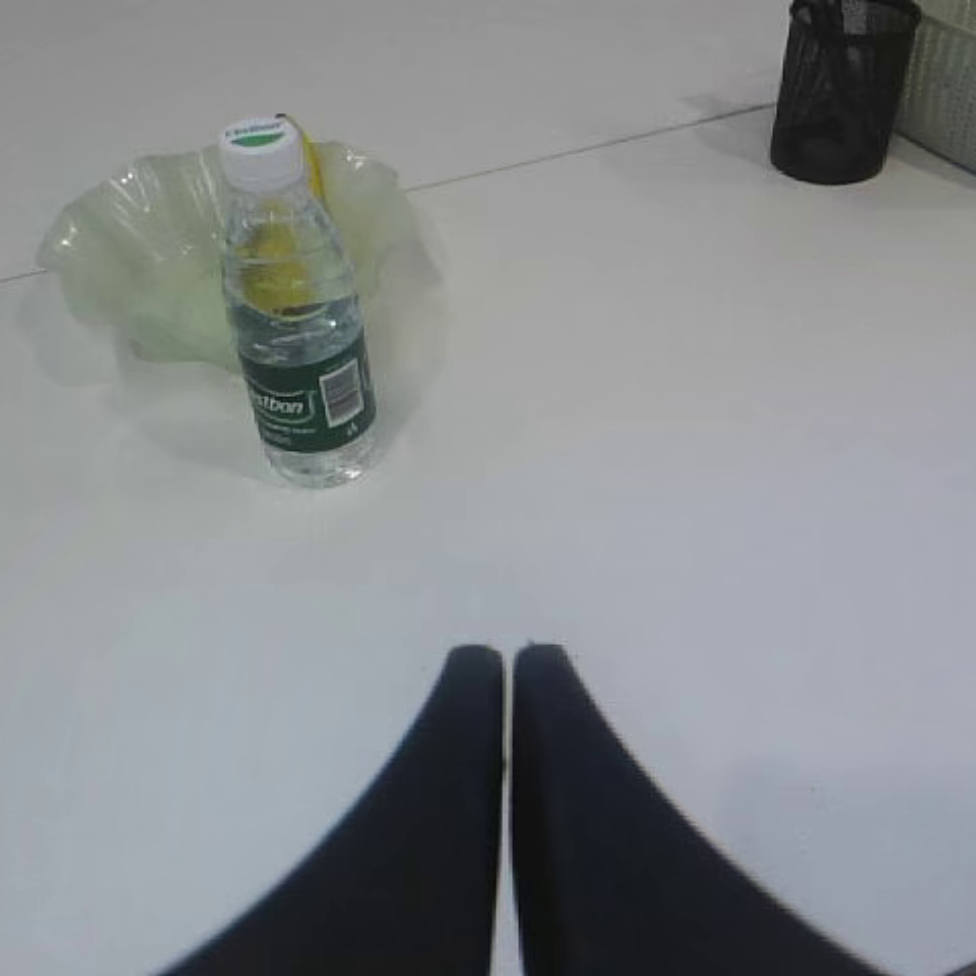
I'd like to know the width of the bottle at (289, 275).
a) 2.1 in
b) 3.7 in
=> a) 2.1 in
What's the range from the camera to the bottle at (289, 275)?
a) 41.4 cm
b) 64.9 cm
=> a) 41.4 cm
